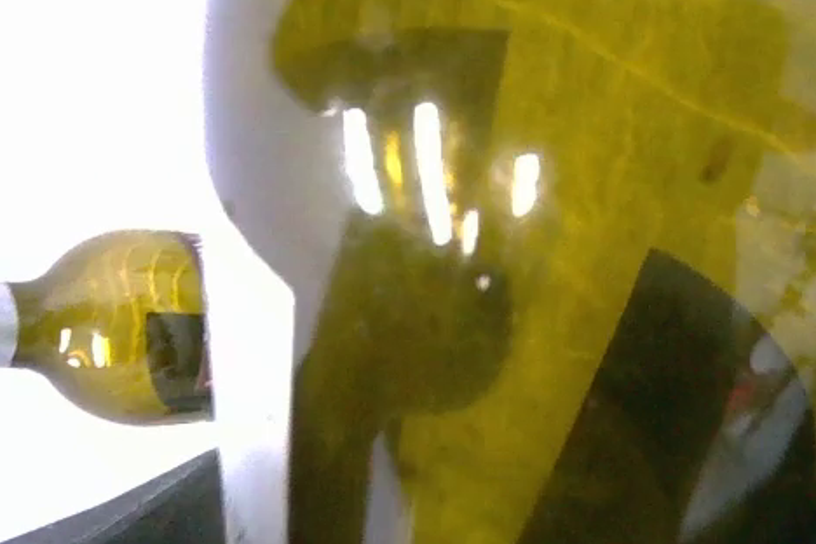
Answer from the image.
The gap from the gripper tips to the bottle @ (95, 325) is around 16.7 cm.
